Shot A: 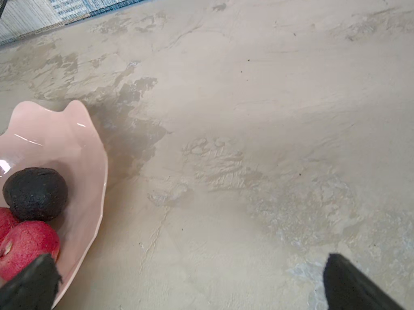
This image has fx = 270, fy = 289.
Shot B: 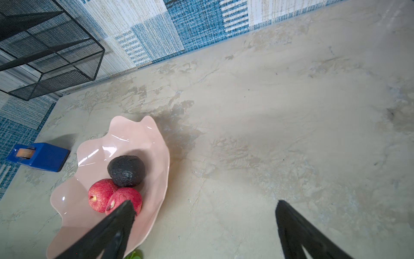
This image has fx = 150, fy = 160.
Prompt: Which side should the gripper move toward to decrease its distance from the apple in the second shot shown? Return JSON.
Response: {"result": "left"}

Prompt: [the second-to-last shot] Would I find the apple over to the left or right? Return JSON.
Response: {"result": "left"}

